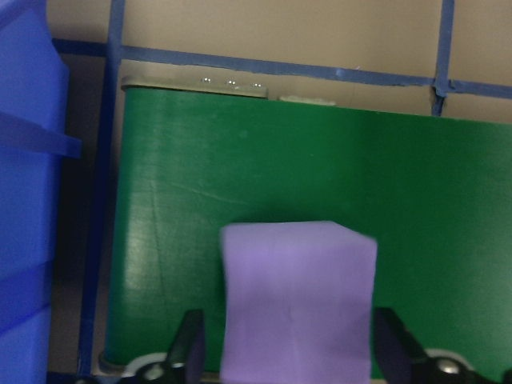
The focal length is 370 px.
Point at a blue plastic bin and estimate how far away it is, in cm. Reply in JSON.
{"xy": [34, 143], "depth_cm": 20.7}
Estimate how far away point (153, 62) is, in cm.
26.8
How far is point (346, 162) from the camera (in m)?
0.213
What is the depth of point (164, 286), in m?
0.204
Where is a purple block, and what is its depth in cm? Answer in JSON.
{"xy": [299, 278], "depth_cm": 15.9}
